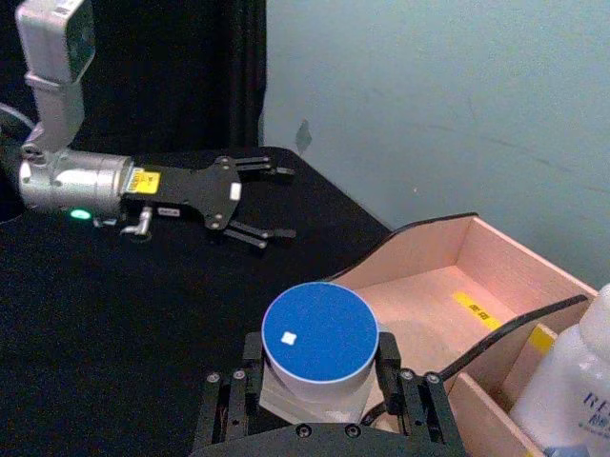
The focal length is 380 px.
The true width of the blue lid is 5 cm.
